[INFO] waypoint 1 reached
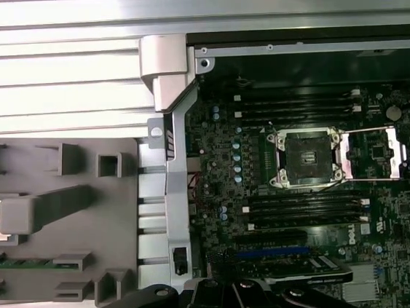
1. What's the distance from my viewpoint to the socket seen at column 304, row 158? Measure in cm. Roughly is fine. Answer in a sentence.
The image puts the socket seen at column 304, row 158 at a depth of 36 cm.
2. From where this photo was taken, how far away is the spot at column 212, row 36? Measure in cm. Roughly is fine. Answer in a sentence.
The range from the camera to the spot at column 212, row 36 is 21 cm.
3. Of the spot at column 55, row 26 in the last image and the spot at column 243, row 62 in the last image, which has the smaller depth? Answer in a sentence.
Looking at the spot at column 55, row 26 in the last image and the spot at column 243, row 62 in the last image, the camera sits closer to the spot at column 243, row 62 in the last image.
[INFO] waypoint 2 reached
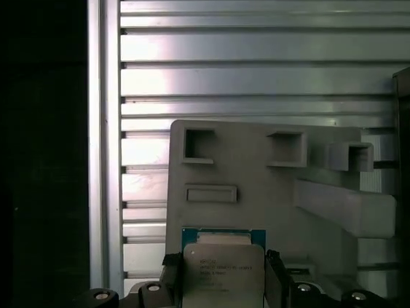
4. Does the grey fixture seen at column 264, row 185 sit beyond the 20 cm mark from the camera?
yep
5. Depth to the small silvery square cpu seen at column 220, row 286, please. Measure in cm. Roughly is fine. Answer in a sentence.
From the lens, the small silvery square cpu seen at column 220, row 286 is about 15 cm away.
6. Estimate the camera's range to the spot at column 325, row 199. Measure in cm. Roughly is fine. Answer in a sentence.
Along the camera's viewing axis, the spot at column 325, row 199 is 25 cm out.
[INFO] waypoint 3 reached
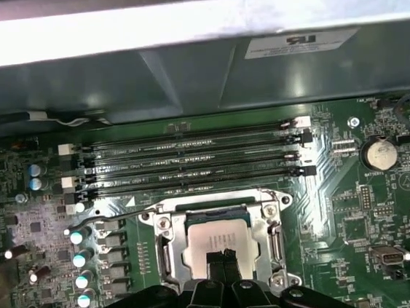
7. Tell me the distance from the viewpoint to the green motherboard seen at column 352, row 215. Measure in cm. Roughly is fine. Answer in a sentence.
The green motherboard seen at column 352, row 215 sits 19 cm from the camera.
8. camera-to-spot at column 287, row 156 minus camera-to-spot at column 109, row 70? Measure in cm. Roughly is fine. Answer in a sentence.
From the viewpoint, the spot at column 287, row 156 is farther than the spot at column 109, row 70 by approximately 9 cm.
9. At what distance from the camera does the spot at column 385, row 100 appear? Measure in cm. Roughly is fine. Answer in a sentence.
In this image, the depth of the spot at column 385, row 100 is roughly 19 cm.
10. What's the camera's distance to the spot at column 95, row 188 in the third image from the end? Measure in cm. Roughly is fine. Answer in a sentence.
Looking through the camera, the spot at column 95, row 188 in the third image from the end is about 37 cm away.
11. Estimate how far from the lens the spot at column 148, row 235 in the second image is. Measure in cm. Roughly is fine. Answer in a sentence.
Along the camera's viewing axis, the spot at column 148, row 235 in the second image is 33 cm out.
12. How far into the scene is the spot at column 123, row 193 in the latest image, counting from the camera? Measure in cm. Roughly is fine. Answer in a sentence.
From the lens, the spot at column 123, row 193 in the latest image is about 19 cm away.
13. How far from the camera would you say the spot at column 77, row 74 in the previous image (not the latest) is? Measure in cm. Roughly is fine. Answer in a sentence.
The range from the camera to the spot at column 77, row 74 in the previous image (not the latest) is 114 cm.
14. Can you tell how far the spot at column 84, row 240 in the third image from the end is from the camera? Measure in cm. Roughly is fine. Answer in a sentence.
The spot at column 84, row 240 in the third image from the end has a depth from the camera of 37 cm.
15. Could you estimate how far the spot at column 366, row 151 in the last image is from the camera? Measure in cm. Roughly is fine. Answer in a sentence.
The z-distance from the camera to the spot at column 366, row 151 in the last image is 19 cm.
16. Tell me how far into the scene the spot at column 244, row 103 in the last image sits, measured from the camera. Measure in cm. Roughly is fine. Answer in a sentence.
The camera is separated from the spot at column 244, row 103 in the last image by 18 cm.
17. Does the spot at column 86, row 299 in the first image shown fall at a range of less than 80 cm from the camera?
yep
